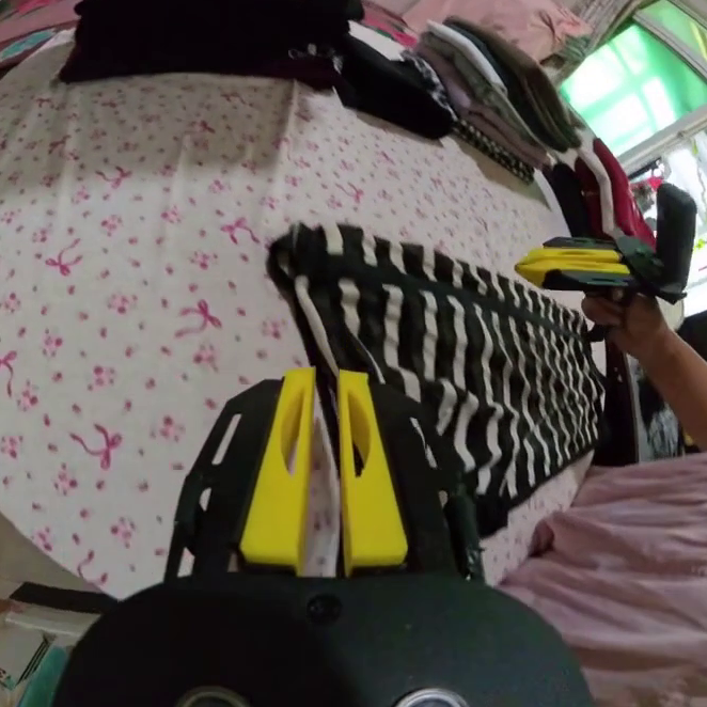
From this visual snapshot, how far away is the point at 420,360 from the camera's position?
0.30 metres

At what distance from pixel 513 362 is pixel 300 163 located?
1.217 ft

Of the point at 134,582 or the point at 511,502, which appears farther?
the point at 511,502

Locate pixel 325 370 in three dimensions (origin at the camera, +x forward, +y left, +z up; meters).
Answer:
(0.255, 0.024, -0.014)

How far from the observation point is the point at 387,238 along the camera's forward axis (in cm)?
32.8

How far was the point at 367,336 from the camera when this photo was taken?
0.27 m

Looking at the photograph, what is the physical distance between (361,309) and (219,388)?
5.58 inches

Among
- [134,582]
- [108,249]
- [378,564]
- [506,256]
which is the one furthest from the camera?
[506,256]

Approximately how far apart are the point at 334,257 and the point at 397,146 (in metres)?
0.32

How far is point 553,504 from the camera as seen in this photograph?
392mm

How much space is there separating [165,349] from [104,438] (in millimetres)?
81

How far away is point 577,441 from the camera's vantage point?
44.5cm

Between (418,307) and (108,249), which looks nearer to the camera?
(108,249)

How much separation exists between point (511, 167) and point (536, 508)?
80.0 centimetres

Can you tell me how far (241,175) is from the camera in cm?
27.5

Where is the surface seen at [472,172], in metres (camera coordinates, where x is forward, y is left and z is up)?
(0.542, -0.251, 0.375)

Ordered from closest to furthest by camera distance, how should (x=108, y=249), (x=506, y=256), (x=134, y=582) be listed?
(x=134, y=582) < (x=108, y=249) < (x=506, y=256)

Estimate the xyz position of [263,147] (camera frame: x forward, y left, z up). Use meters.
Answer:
(0.300, 0.100, 0.244)

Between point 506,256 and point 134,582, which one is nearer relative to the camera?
point 134,582

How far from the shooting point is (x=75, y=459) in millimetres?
145

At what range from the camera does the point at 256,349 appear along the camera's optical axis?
235mm

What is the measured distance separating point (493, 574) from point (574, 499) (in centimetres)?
26.8

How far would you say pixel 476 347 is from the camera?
1.114 feet
